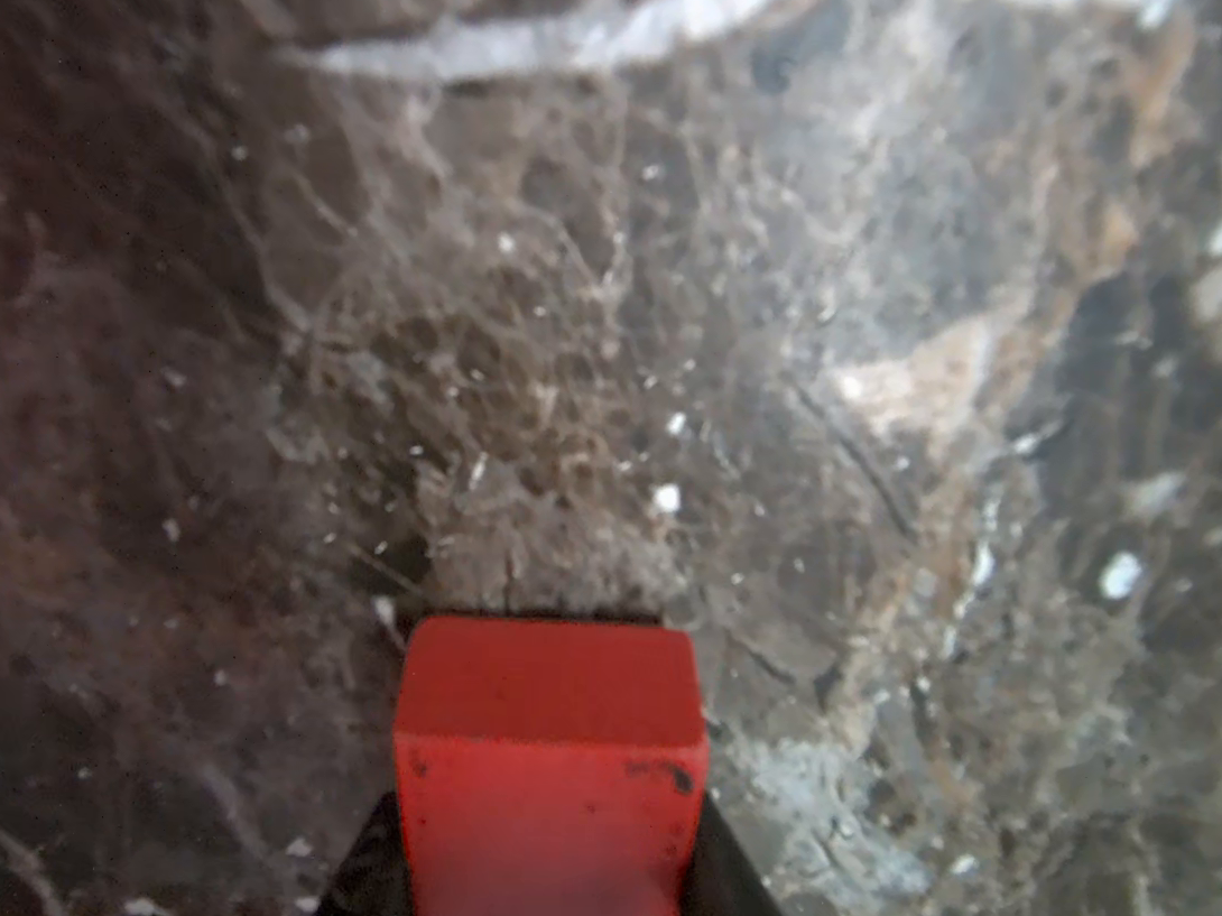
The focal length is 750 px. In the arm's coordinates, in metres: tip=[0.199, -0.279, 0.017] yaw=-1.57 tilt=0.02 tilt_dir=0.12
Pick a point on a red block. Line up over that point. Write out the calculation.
Red block: pixel (549, 716)
Going straight down, the gripper lands at: (542, 827)
Error right in the image ~ 0.001 m
Error up in the image ~ 0.030 m
Image right, in the arm's axes = (cos(yaw), sin(yaw)) = (cos(-1.57), sin(-1.57)) = (0.001, -1.000)
Image up, in the arm's axes = (-sin(yaw), cos(yaw)) = (1.000, 0.001)
Move = error right * image right + error up * image up = 0.001 * (0.001, -1.000) + 0.030 * (1.000, 0.001) = (0.030, -0.001) m
New position = tip + move = (0.199, -0.279) + (0.030, -0.001) = (0.229, -0.280) m
Distance to move = sqrt(0.030**2 + (-0.001)**2) = 0.030 m
Already lined up (within 0.02 m)? 0.030 >= 0.02, so no
